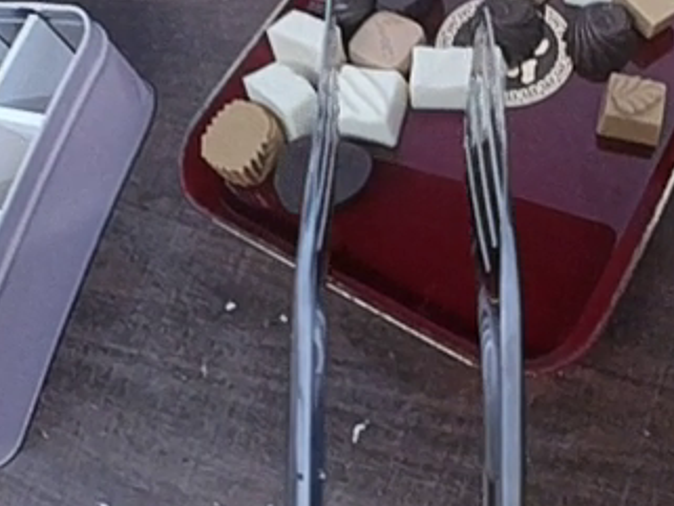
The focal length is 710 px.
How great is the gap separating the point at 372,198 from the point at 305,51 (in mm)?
62

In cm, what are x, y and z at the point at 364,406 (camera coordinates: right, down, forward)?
(0.9, 5.2, 23.8)

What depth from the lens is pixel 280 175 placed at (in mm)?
252

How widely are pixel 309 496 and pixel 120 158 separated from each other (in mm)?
224

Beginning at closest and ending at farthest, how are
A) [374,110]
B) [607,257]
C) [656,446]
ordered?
[656,446] < [607,257] < [374,110]

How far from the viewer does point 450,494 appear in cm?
22.1

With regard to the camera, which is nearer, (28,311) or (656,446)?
(656,446)

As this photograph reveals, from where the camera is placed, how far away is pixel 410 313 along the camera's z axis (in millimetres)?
227

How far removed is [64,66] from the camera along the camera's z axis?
295 millimetres

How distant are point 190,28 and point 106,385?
0.164m

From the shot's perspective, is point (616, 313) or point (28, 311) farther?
point (28, 311)

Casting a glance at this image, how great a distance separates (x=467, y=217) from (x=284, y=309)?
7.3 centimetres

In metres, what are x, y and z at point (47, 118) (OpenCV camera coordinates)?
(-0.105, -0.049, 0.241)

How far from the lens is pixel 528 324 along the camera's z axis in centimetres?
23.3

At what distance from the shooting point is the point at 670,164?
22.8 centimetres

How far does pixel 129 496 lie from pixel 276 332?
0.272 ft

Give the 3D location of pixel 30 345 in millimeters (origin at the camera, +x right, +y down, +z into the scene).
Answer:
(-120, 35, 259)

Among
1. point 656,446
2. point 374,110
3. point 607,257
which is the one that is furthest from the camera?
point 374,110

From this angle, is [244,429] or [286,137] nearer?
[244,429]

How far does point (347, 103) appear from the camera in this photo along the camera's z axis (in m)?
0.258

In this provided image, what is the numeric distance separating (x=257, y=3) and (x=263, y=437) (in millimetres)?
191

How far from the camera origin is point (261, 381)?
250mm

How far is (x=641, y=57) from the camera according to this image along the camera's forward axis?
0.839 ft
